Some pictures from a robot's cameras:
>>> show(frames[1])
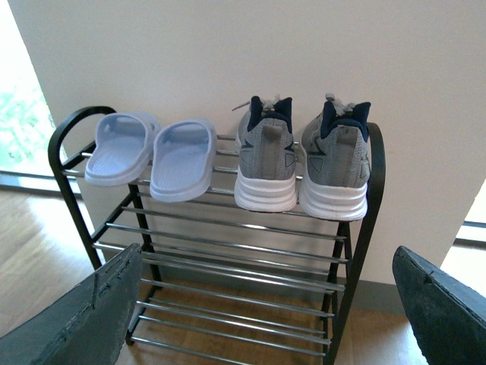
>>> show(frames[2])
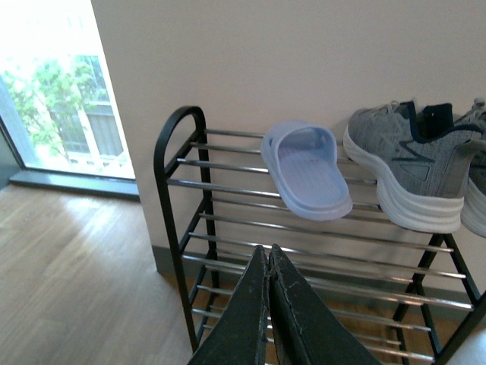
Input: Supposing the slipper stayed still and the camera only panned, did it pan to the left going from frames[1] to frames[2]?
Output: yes
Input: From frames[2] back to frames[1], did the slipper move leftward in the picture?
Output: yes
